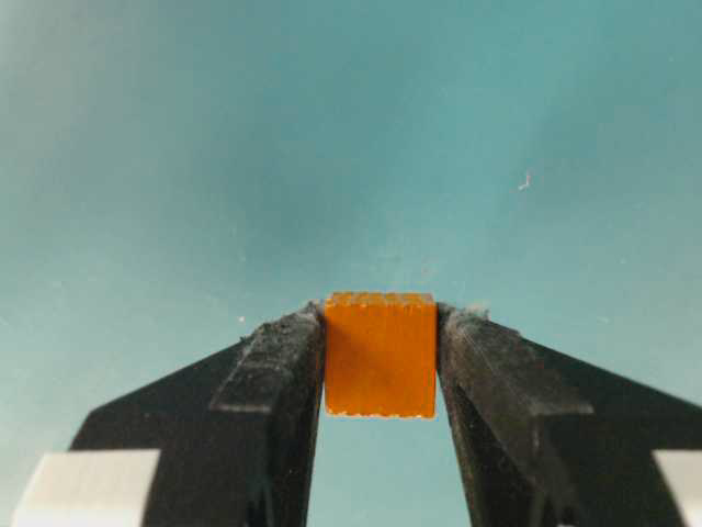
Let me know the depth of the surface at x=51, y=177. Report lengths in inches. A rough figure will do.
I'd estimate 10 inches.

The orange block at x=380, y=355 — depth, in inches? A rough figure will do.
Looks like 6 inches.

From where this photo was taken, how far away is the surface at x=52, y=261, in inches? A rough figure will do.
Looks like 10 inches.

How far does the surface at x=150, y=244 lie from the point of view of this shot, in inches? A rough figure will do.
I'd say 10 inches.

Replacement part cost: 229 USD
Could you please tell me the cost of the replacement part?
229 USD

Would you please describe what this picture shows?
A gripper with two dark fingers is holding a small orange block above a plain blue-green surface.

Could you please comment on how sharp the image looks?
Slightly soft and a bit blurry.

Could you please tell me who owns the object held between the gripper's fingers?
I can't tell who owns it from the photo.

